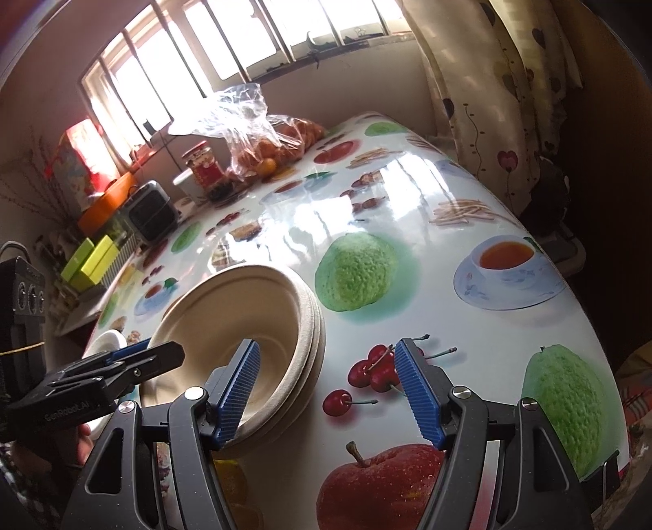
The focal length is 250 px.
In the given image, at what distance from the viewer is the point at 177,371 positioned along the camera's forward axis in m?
0.15

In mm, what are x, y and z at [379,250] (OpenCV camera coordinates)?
(46, -23, 212)

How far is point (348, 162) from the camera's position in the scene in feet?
1.20

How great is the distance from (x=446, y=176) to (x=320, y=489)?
302mm

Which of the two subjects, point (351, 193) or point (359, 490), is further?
point (351, 193)

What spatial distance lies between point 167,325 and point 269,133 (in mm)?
434

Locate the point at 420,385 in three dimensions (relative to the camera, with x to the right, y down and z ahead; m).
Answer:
(0.035, 0.039, 0.081)

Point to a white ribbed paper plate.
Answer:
[108, 341]

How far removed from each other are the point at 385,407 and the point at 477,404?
73mm

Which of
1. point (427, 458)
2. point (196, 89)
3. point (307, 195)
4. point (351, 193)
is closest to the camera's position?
point (427, 458)

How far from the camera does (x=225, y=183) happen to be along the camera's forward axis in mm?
491

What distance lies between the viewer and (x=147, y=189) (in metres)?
0.44

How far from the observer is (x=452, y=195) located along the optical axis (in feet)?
0.71

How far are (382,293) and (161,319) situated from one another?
28.0cm

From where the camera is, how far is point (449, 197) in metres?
0.21

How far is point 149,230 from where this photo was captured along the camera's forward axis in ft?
1.56

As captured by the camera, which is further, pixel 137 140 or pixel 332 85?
pixel 137 140

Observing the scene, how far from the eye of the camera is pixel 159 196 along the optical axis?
0.47 meters
